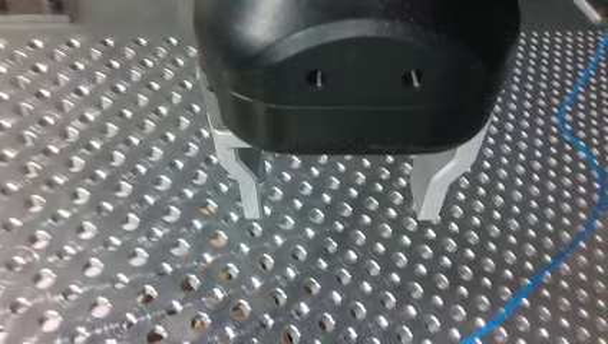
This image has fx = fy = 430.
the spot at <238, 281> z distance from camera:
0.22 metres
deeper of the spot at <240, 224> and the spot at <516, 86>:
The spot at <516, 86>
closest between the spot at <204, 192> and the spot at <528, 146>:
The spot at <204, 192>
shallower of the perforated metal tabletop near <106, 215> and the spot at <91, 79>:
The perforated metal tabletop near <106, 215>
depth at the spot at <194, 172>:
0.25 metres
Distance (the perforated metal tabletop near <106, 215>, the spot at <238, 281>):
0.07 metres
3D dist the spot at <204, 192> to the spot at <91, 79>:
0.10 metres
